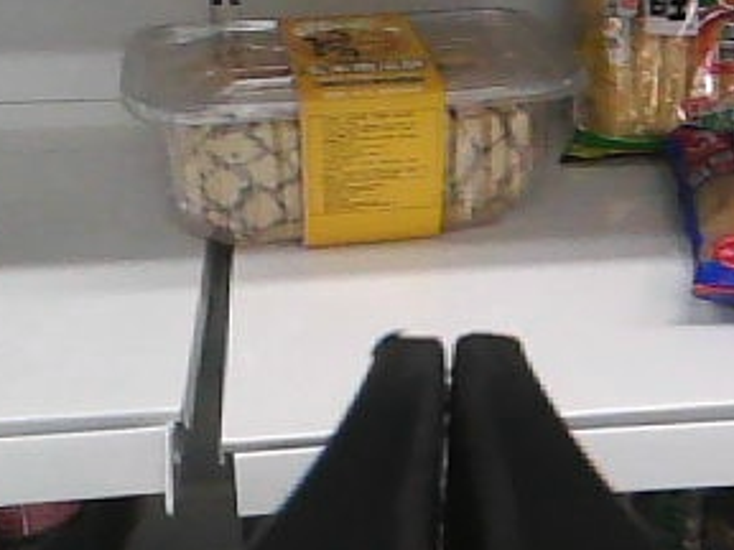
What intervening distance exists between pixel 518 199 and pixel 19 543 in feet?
1.012

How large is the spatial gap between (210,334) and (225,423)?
9.2 centimetres

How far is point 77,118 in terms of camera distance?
2.737 feet

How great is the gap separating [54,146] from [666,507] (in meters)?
0.449

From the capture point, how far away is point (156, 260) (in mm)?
668

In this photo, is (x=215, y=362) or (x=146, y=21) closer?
(x=215, y=362)

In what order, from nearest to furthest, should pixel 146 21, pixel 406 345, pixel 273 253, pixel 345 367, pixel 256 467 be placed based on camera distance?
pixel 406 345 < pixel 256 467 < pixel 345 367 < pixel 273 253 < pixel 146 21

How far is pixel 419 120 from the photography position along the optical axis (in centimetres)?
62.1

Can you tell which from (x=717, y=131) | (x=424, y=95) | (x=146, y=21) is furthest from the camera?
(x=146, y=21)

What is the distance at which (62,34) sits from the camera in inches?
31.87

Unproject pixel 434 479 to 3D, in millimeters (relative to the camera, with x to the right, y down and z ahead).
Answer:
(5, 15, 92)

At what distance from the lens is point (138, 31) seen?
0.733 metres

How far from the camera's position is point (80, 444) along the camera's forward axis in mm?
530

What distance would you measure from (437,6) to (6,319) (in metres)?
0.352

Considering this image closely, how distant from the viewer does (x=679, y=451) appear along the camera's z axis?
0.525 metres

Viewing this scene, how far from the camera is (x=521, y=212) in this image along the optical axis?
27.45 inches

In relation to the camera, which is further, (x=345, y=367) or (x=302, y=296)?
(x=302, y=296)

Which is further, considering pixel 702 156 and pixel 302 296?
pixel 702 156

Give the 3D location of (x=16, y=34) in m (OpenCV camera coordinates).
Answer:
(-0.223, -0.154, 0.809)

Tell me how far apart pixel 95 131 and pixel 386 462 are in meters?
0.768

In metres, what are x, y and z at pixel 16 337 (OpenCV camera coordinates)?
(-0.159, 0.027, 0.598)

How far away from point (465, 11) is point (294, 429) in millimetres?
343

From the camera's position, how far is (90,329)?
23.77 inches
